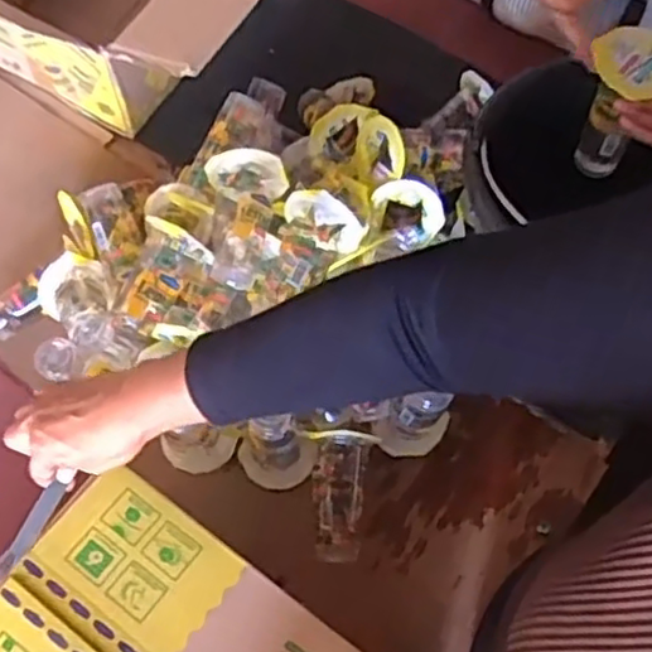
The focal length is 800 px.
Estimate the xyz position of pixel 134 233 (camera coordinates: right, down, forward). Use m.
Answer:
(-0.195, -0.092, 0.823)

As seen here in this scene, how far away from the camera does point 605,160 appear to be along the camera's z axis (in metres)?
0.748

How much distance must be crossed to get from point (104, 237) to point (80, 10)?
17.92 inches

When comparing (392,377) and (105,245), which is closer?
(392,377)

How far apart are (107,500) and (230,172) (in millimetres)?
318

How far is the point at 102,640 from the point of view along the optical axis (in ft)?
1.939

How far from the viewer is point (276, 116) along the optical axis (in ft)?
2.931

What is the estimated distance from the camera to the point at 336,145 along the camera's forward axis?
87.7cm

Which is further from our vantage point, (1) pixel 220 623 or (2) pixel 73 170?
(2) pixel 73 170

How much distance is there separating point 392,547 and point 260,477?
14.7cm

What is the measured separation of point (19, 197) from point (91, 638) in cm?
54.6

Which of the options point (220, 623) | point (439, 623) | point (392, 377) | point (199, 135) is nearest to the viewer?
point (392, 377)

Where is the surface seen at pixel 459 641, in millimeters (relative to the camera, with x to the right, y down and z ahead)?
(122, 288, 713)

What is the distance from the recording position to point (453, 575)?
2.424ft

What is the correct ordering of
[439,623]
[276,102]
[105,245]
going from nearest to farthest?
[439,623], [105,245], [276,102]

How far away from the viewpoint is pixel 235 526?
775mm

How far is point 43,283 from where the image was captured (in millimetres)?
819

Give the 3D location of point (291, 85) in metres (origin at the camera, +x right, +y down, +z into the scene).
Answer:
(-0.043, -0.305, 1.046)

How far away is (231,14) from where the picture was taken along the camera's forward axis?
85.2 centimetres

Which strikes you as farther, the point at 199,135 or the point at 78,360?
the point at 199,135

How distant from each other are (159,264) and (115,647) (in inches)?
12.58

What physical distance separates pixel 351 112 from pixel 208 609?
19.68 inches

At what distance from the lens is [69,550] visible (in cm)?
62.5
